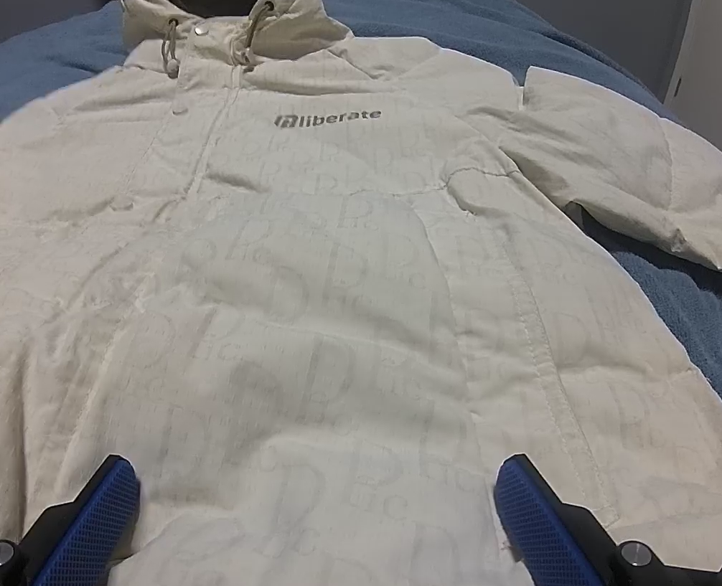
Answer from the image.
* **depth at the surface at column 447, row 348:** 154 mm.
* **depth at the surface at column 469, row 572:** 89 mm.
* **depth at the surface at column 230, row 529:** 97 mm.
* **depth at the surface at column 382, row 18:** 616 mm.
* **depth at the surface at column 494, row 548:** 97 mm.
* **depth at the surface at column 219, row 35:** 395 mm.
